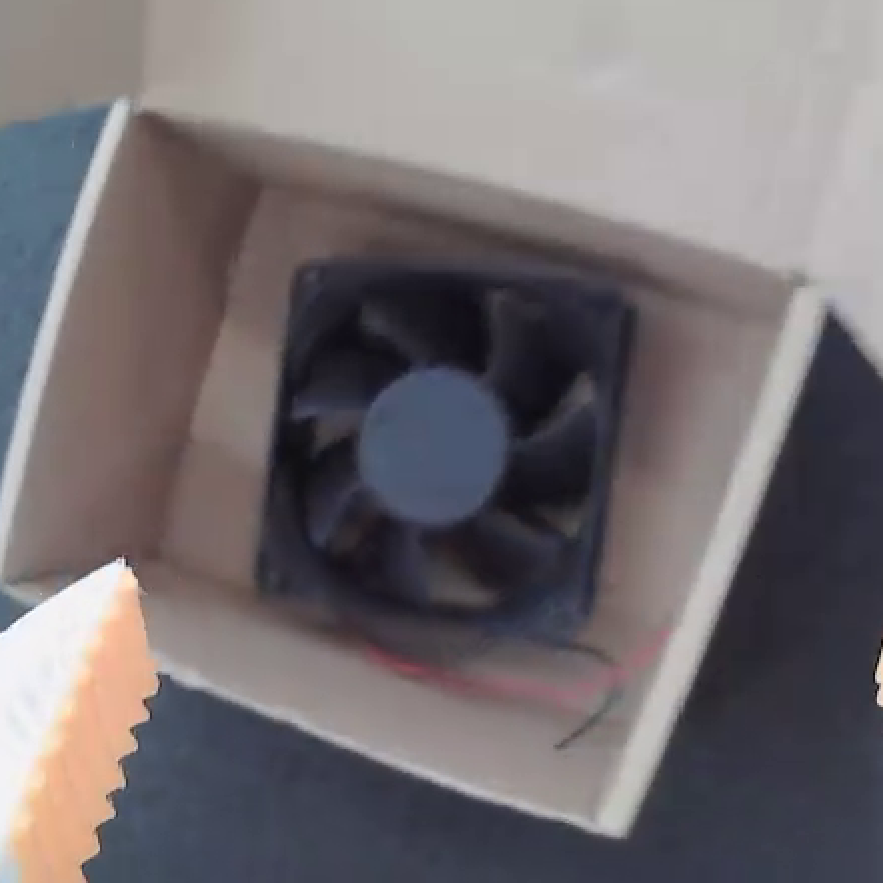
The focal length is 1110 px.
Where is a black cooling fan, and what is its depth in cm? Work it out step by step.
Pixel: (442, 442)
Edge pixels: (424, 620), (465, 271)
Size in the image = sqrt((465 - 424)^2 + (620 - 271)^2) = 351 px
Real size: about 9.7 cm
Depth = focal length * real size / size in the image = 1110 * 9.7 / 351 = 30.7 cm
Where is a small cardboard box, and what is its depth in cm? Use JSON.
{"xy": [766, 122], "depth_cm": 20.5}
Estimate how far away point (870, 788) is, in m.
0.301
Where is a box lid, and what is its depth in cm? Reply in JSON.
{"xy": [874, 112], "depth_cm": 19.3}
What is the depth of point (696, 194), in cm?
21.7
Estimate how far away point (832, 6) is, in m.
0.190
